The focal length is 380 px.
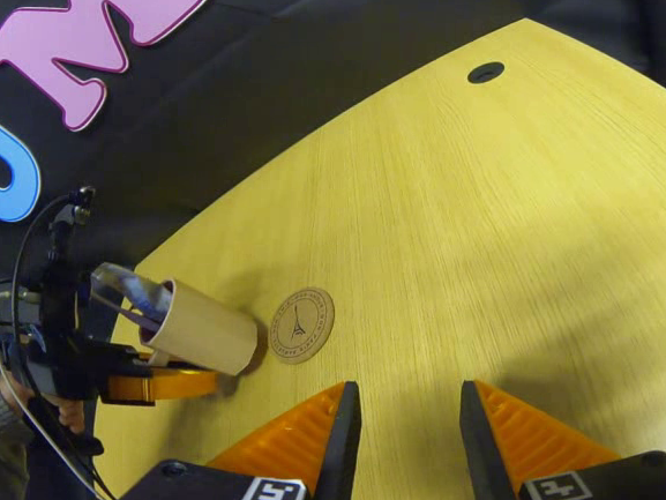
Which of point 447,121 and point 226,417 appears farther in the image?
point 447,121

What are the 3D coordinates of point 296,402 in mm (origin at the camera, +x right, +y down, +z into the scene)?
(-41, 167, 333)

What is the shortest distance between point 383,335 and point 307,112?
51.4 centimetres

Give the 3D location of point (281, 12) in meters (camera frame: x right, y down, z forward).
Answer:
(-0.101, -0.412, 0.463)

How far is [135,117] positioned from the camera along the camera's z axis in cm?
57.2

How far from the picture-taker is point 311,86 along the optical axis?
599 mm

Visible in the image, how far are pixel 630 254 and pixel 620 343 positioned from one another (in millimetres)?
75

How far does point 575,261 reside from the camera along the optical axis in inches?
8.98

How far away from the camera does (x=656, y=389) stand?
141 mm

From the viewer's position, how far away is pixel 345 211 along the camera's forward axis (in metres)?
0.46

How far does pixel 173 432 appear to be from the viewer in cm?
44.4

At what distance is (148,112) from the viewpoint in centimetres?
57.1

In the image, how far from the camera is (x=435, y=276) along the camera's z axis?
31.2 cm

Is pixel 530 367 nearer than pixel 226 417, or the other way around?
pixel 530 367

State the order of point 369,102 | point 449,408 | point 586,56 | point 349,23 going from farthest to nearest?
point 369,102 > point 349,23 > point 586,56 > point 449,408

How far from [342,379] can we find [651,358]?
0.25 m

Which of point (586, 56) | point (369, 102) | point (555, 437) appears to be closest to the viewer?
point (555, 437)

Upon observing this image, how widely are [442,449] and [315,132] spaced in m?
0.64

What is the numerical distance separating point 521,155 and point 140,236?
87.2cm

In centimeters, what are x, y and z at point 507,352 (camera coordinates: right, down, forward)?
(11.8, 8.4, 22.8)

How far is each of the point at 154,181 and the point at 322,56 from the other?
1.484 feet

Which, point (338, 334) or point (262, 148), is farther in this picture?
point (262, 148)

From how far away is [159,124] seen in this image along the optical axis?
1.970 feet
